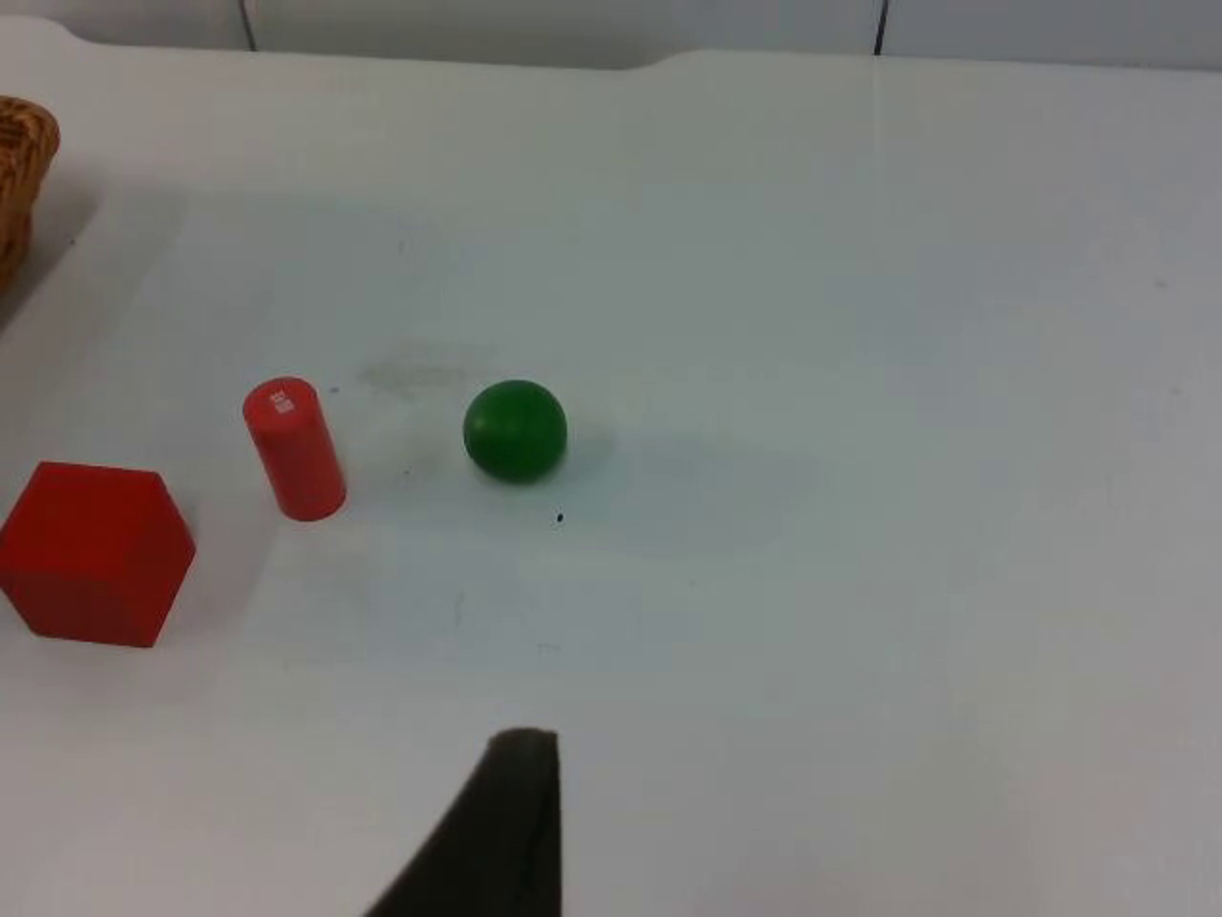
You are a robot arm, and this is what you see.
For the ball at <516, 428>, the width is 0.043 m.
The real-world width of the red cylinder at <281, 411> is close to 0.027 m.
By my estimate, the red cylinder at <281, 411> is 0.454 m from the camera.
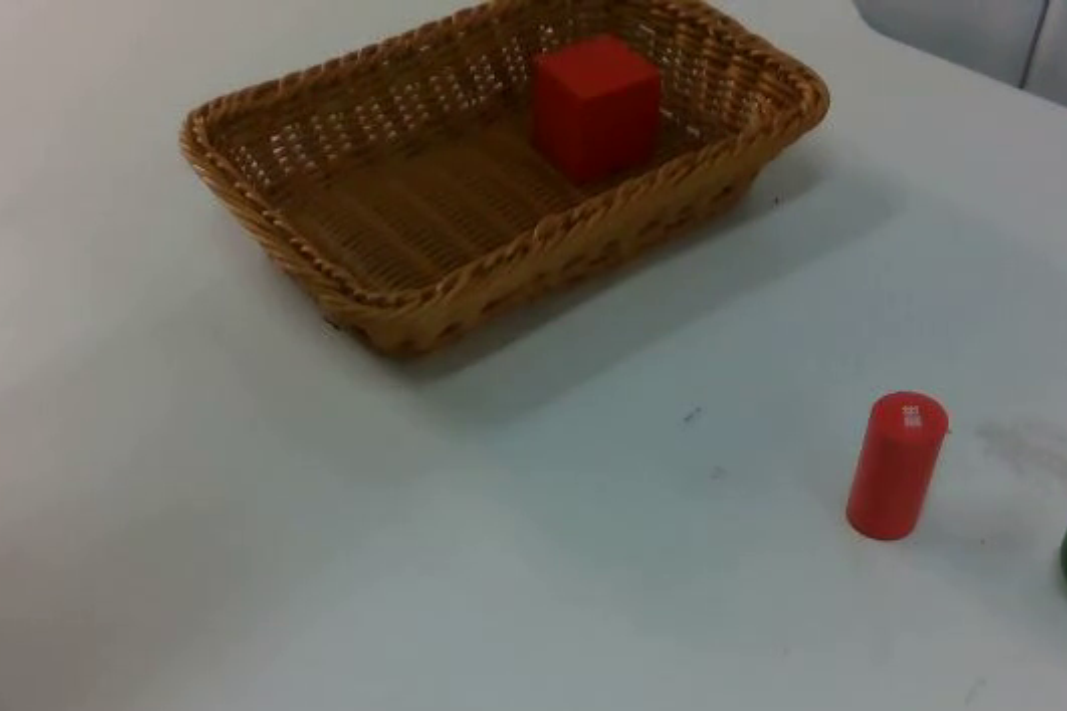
By my estimate, the basket at <382, 169> is 0.677 m from the camera.
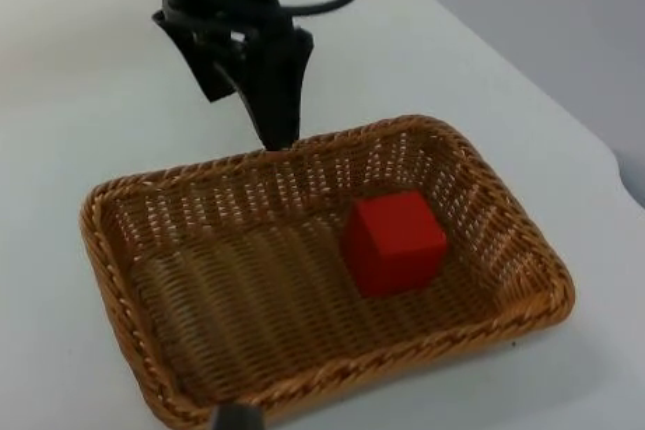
By my estimate, the red block at <393, 238> is 0.567 m from the camera.
